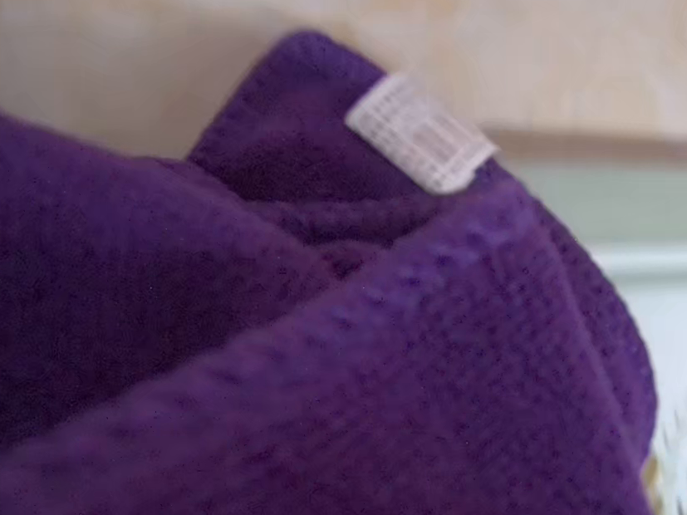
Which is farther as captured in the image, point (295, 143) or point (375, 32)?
point (375, 32)

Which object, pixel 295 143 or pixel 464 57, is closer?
pixel 295 143

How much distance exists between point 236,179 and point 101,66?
0.034m

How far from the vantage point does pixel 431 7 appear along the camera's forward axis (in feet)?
0.435

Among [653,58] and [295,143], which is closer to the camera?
[295,143]

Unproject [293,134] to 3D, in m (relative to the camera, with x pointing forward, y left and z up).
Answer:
(0.110, 0.007, 0.020)

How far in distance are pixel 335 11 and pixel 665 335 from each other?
9.9cm

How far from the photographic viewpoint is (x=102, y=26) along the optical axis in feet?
0.414

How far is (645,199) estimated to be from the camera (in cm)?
11.8

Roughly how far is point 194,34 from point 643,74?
0.102 meters

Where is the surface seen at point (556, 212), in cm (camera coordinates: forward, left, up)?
(11.6, -4.6, 0.9)

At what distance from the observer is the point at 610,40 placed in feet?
0.442

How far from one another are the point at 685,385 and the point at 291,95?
0.336 ft

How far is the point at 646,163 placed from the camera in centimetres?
12.8

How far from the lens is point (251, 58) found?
0.127 metres

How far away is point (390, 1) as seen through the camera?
0.433 feet

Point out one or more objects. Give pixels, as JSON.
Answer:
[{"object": "cloth", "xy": [201, 498]}]

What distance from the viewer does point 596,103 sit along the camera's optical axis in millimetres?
130
